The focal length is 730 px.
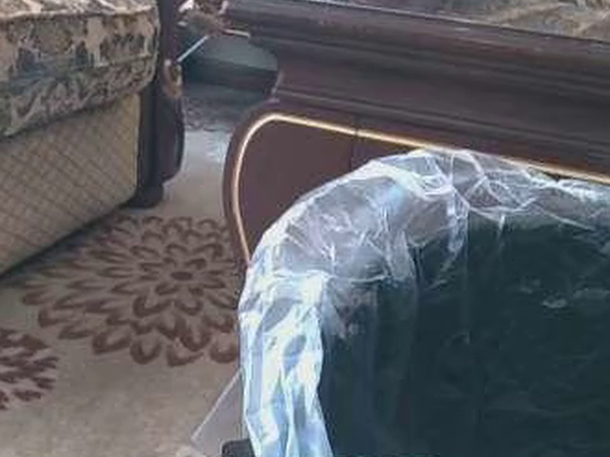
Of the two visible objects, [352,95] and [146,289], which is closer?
[352,95]

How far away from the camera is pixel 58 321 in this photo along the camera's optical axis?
108.7 centimetres

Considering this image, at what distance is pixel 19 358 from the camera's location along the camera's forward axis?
38.56 inches

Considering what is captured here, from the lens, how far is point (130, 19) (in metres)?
1.18

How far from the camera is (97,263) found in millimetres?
1292

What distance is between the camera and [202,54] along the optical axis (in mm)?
2880

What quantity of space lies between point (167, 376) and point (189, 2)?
86.3cm

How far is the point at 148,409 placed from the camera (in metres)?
0.92

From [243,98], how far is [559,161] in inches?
87.15

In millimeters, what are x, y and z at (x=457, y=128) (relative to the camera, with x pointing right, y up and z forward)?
(131, 85, 659)

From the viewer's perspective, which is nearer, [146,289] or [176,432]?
[176,432]

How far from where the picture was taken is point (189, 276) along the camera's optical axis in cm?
130.2

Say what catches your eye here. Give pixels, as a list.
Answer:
- crinkly translucent bag (381, 228)

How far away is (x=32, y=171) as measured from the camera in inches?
43.88

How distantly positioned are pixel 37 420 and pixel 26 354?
157 mm

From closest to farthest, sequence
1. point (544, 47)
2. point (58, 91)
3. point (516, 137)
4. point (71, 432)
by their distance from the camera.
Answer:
point (544, 47) < point (516, 137) < point (71, 432) < point (58, 91)

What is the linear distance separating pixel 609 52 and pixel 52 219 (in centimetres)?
91.9

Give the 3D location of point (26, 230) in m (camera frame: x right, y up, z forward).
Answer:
(-0.448, -0.003, 1.145)
